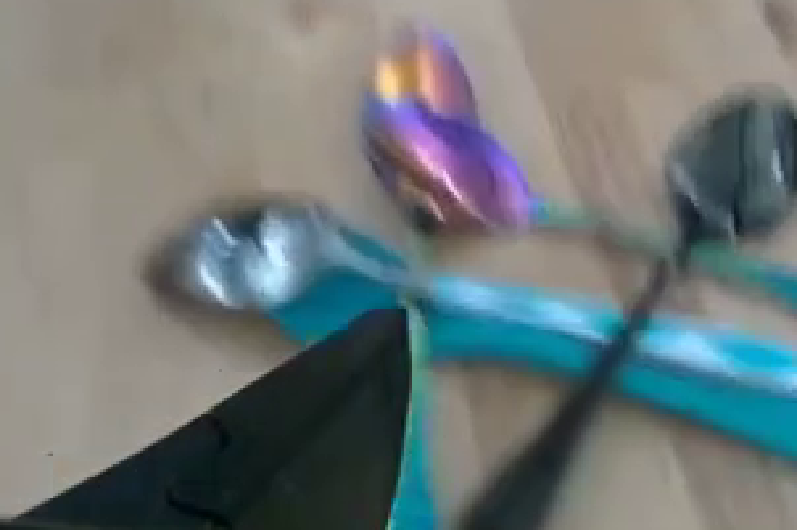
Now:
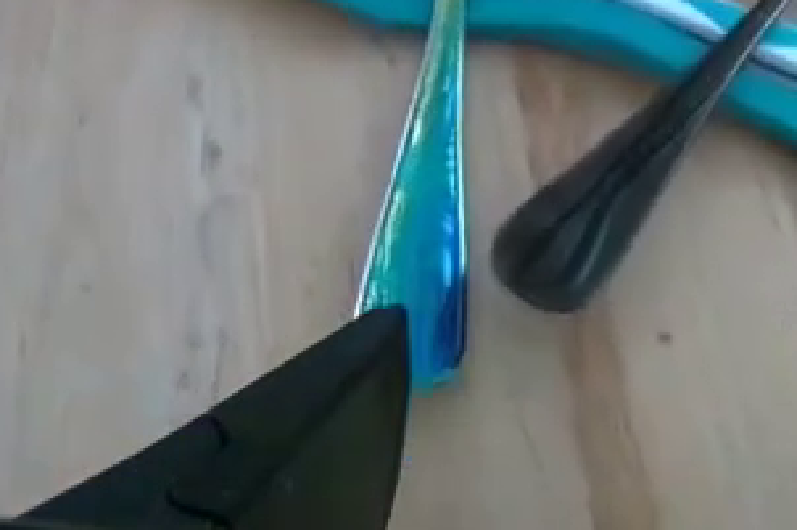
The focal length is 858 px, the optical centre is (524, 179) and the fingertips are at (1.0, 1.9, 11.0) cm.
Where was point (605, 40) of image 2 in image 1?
[526, 357]
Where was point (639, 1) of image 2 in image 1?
[547, 322]
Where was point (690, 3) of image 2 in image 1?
[585, 316]
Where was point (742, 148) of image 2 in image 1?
[638, 419]
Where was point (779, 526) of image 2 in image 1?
out of view
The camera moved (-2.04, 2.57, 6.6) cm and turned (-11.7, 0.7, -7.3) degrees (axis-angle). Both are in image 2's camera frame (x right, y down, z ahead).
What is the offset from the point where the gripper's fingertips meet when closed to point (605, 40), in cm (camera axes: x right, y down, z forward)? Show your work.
In image 1: (526, 357)
Lens distortion: small
Without the rotation = (526, 357) rotated by (11.7, -0.7, 7.3) degrees = (504, 178)
Parallax in y = 178 - 40 = 138 px
Pixels from centre = 178 - 179 = -1 px
Depth = (focal length * move down - pixels from centre * move ahead) / parallax = (858 * 2.57 - (-1) * 6.6) / 138 = (2205.06 - (-6.6)) / 138 = 2211.66 / 138 = 16.0 cm
Right of the camera = (x - centre x) * depth / focal length = (605 - 524) * 16.0 / 858 = 1.5 cm
Down from the camera = (y - centre y) * depth / focal length = (40 - 179) * 16.0 / 858 = -2.6 cm
From the fingertips = (right, down, depth) - fingertips = (1.5, -2.6, 16.0) - (1.0, 1.9, 11.0) = (0.5, -4.5, 5.0) cm
Between the fingers? no
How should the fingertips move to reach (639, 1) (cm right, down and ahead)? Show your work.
In image 1: (547, 322)
Lens distortion: small
Without the rotation = (547, 322) rotated by (11.7, -0.7, 7.3) degrees = (529, 147)
Parallax in y = 147 - 1 = 146 px
Pixels from centre = 147 - 179 = -32 px
Depth = (focal length * move down - pixels from centre * move ahead) / parallax = (858 * 2.57 - (-32) * 6.6) / 146 = (2205.06 - (-211.2)) / 146 = 2416.26 / 146 = 16.5 cm
Right of the camera = (x - centre x) * depth / focal length = (639 - 524) * 16.5 / 858 = 2.2 cm
Down from the camera = (y - centre y) * depth / focal length = (1 - 179) * 16.5 / 858 = -3.4 cm
From the fingertips = (right, down, depth) - fingertips = (2.2, -3.4, 16.5) - (1.0, 1.9, 11.0) = (1.2, -5.3, 5.5) cm
Between the fingers? no
